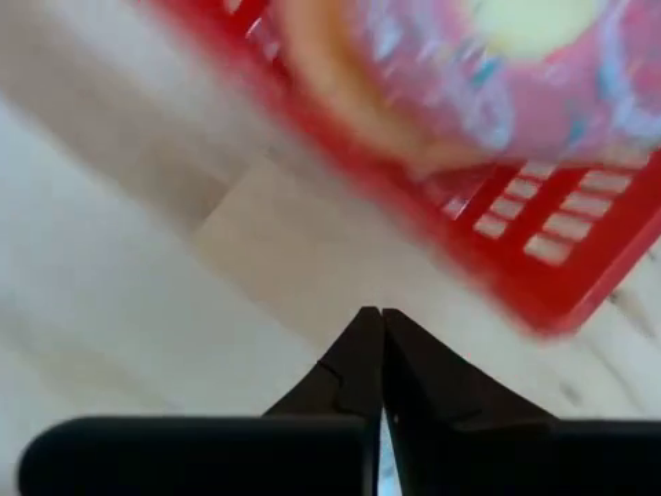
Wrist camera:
What's the distance from my viewpoint to the surface at column 572, row 179? Answer in inches. A rough figure will do. Number only.
4
Does the red basket located at column 559, row 262 appear closer to the camera than the surface at column 276, row 292 in this picture?
yes
how far away is the surface at column 32, row 188 from the pink donut located at column 518, row 69
Answer in inches. A rough figure will do. Number only.
5
